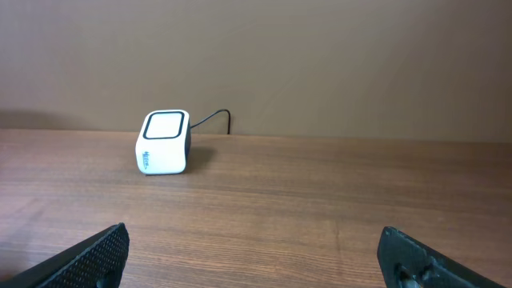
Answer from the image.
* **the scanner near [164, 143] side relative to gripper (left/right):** Left.
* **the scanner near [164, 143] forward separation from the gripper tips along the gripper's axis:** 34.9 centimetres.
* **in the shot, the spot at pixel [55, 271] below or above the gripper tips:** Below.
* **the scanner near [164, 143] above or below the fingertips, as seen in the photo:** Above.
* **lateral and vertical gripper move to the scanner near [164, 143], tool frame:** 16.2 centimetres left, 12.2 centimetres down.
